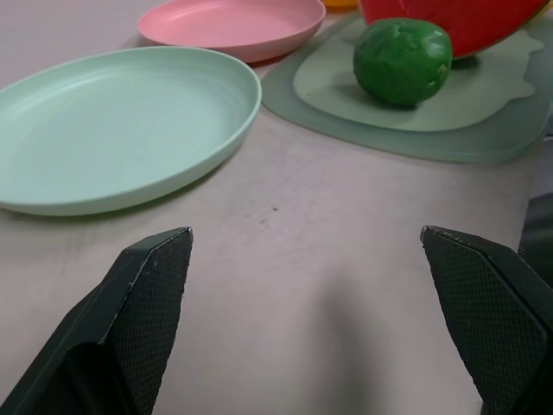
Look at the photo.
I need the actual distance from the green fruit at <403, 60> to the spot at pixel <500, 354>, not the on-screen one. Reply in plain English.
Between the green fruit at <403, 60> and the spot at pixel <500, 354>, the distance is 18.5 cm.
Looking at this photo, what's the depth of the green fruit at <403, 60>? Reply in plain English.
Measured from the camera, the green fruit at <403, 60> is 20.4 cm away.
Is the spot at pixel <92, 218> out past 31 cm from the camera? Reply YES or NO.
NO
